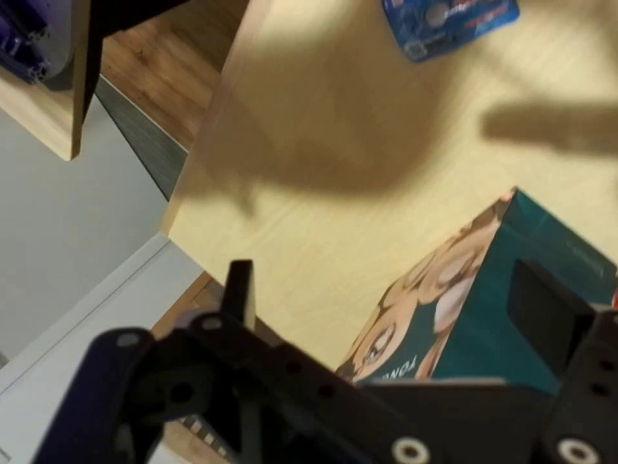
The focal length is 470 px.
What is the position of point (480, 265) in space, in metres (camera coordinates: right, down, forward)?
(0.121, 0.023, 0.338)

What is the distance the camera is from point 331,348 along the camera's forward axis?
711mm

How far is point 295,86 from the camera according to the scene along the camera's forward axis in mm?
454

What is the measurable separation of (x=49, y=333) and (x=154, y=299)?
295mm

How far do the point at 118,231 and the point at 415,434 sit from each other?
72.01 inches

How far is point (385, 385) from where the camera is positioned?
0.101m

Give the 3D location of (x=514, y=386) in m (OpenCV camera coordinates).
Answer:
(0.042, 0.032, 0.098)

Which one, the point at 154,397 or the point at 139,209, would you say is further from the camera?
the point at 139,209

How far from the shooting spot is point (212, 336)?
0.110m

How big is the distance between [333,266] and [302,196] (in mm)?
103

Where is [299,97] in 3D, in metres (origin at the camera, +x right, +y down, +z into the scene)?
(-0.009, -0.131, 0.460)

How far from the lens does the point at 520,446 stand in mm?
82

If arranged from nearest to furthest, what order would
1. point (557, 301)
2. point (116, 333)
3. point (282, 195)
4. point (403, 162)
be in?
point (116, 333) → point (557, 301) → point (403, 162) → point (282, 195)

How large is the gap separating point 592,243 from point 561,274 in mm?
68

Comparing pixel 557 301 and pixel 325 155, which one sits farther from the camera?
pixel 325 155

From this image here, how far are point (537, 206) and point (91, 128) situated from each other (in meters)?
1.804

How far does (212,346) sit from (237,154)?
0.466 m

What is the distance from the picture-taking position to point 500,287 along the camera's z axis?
32.8cm

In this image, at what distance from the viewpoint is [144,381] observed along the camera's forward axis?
0.328 ft

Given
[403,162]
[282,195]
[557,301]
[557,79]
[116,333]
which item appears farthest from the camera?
[282,195]

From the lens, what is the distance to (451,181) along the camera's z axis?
0.434 m

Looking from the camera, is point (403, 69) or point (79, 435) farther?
point (403, 69)

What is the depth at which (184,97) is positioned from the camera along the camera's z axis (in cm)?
148.0
